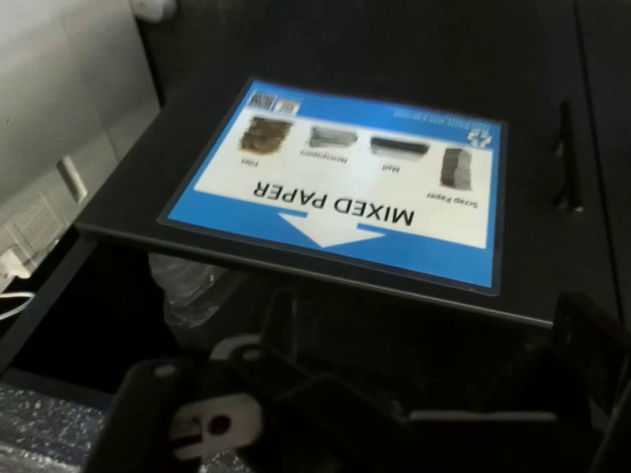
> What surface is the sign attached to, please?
A dark cabinet panel.
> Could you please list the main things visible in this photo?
There is a dark cabinet with a handle, a printed sign, some clear plastic in an opening, a pale appliance-like object, and parts of a gripper.
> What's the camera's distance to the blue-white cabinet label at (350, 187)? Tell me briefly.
It's 448 mm away.
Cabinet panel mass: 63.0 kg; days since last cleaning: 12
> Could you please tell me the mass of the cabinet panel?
63.0 kg.
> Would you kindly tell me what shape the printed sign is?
The sign is rectangular.
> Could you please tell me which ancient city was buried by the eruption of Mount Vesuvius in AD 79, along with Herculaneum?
Pompeii was buried by that eruption.
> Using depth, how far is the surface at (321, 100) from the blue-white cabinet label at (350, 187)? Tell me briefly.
Looks like 138 mm.
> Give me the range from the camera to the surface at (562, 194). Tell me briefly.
Estimated at 428 mm.
